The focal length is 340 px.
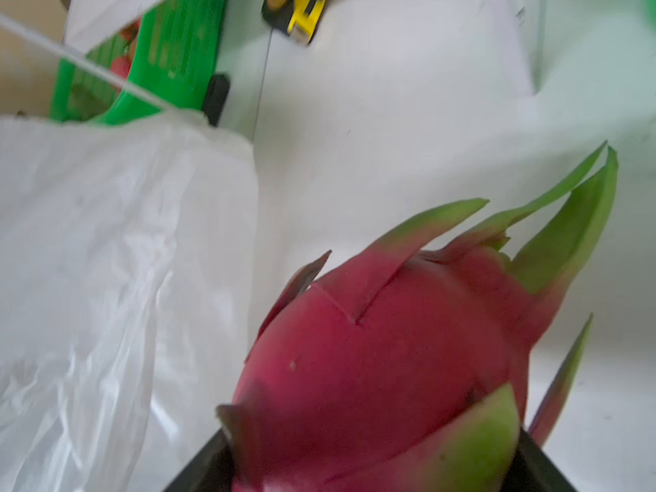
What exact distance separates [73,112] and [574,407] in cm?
66.0

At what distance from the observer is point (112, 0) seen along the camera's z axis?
21.3 cm

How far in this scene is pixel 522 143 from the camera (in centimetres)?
20.4

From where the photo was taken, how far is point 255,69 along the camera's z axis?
41.0cm

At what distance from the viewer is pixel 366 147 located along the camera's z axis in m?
0.284

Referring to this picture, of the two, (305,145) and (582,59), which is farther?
(305,145)

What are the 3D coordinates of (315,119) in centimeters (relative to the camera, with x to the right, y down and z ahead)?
(-1.0, -11.3, 33.0)

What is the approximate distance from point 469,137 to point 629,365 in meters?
0.155

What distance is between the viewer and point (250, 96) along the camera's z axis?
15.98 inches

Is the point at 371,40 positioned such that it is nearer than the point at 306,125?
Yes

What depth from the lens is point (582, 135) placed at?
184 mm

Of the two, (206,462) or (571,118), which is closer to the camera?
(206,462)

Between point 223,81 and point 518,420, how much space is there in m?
0.451

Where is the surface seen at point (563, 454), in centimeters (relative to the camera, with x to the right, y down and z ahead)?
(12.3, 10.2, 16.4)

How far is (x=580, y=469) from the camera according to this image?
15.8cm

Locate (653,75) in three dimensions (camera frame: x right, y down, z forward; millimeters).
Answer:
(177, -87, 167)

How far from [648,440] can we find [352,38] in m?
0.344

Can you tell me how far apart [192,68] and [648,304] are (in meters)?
0.476

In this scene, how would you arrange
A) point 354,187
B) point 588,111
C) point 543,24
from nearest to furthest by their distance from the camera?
point 588,111, point 543,24, point 354,187

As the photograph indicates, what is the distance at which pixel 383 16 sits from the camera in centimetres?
30.0

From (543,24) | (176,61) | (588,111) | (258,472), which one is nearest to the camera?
(258,472)

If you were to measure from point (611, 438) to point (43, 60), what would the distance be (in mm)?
912

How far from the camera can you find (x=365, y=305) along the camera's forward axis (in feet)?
0.287
